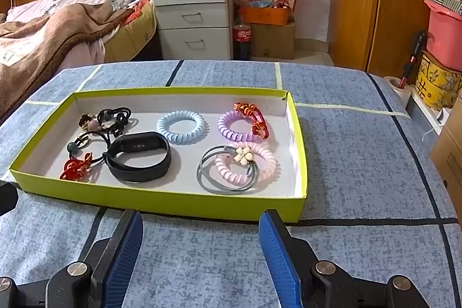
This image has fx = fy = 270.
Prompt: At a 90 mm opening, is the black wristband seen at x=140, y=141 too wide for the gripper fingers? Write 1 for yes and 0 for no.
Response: 0

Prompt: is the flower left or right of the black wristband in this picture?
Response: right

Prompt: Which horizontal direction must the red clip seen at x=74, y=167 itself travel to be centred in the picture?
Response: right

